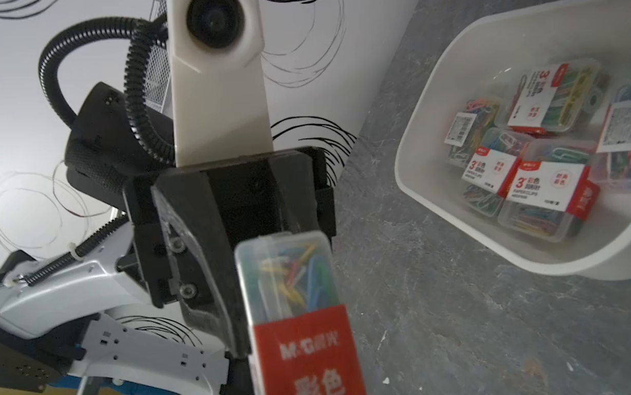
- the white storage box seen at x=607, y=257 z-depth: 18.7 centimetres.
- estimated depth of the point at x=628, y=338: 22.1 centimetres.
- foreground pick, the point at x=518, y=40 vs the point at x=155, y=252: The point at x=155, y=252.
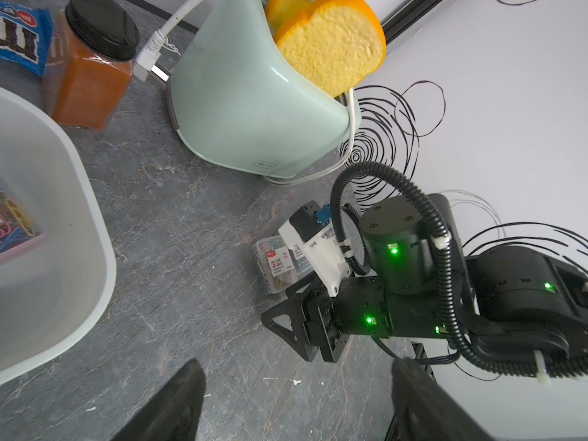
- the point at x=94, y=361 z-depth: 20.4 centimetres.
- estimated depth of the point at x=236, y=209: 36.6 centimetres.
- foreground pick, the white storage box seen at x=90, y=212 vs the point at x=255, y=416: The white storage box seen at x=90, y=212.
